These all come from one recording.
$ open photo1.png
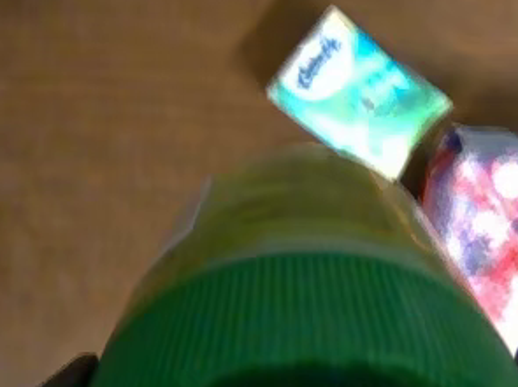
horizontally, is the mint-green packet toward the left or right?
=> right
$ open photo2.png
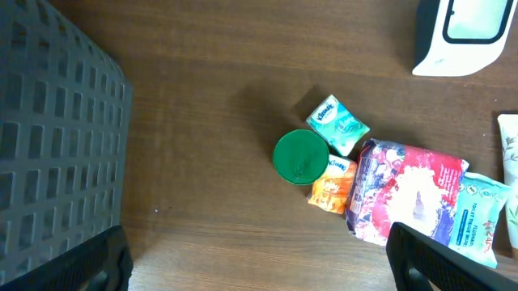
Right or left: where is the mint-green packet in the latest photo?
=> right
